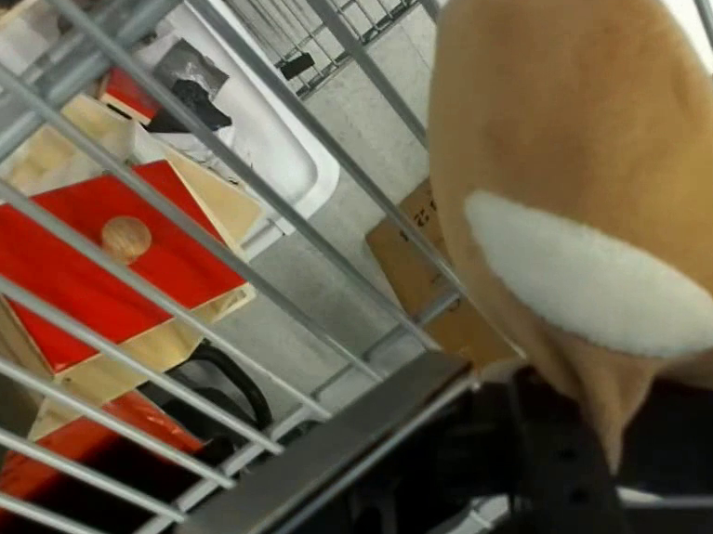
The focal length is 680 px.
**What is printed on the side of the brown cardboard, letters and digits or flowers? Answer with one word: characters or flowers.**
Characters

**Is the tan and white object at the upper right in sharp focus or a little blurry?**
A little blurry

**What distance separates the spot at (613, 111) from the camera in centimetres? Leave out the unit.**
10.4

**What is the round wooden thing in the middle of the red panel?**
A knob

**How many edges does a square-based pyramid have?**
A square-based pyramid has eight edges.

